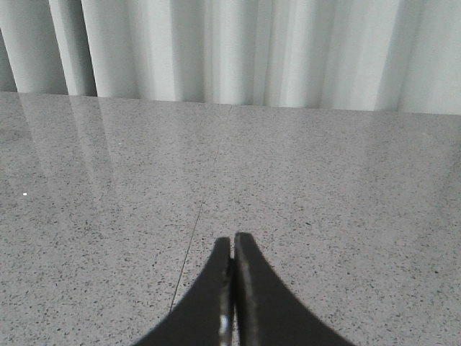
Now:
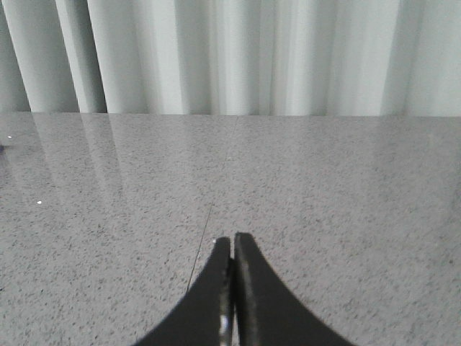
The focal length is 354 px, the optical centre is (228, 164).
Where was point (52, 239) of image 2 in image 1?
[38, 235]
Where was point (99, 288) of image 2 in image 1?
[86, 291]
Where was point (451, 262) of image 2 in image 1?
[436, 272]
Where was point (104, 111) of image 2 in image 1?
[94, 94]
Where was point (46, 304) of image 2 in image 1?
[31, 307]
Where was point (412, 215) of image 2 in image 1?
[401, 221]
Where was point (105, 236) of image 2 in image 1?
[92, 233]
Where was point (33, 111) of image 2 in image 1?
[19, 92]
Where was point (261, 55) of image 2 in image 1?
[258, 43]
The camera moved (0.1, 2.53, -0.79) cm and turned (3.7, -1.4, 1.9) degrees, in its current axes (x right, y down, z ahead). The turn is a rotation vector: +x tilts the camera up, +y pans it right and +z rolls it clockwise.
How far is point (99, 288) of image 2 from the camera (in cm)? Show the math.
Match in image 1: (86, 291)
Lens distortion: small
Corrected for the turn = (86, 291) rotated by (-3.7, 1.4, -1.9) degrees = (97, 321)
Shift in y = 321 - 288 = 33 px
Pixels from centre = 321 - 164 = 157 px
Depth = (focal length * move down - pixels from centre * move ahead) / shift = (354 * 2.53 - 157 * (-0.79)) / 33 = (895.62 - (-124.03)) / 33 = 1019.65 / 33 = 30.9 cm
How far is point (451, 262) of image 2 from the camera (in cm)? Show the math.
Match in image 1: (436, 272)
Lens distortion: small
Corrected for the turn = (436, 272) rotated by (-3.7, 1.4, -1.9) degrees = (457, 292)
Shift in y = 292 - 262 = 30 px
Pixels from centre = 292 - 164 = 128 px
Depth = (focal length * move down - pixels from centre * move ahead) / shift = (354 * 2.53 - 128 * (-0.79)) / 30 = (895.62 - (-101.12)) / 30 = 996.74 / 30 = 33.2 cm
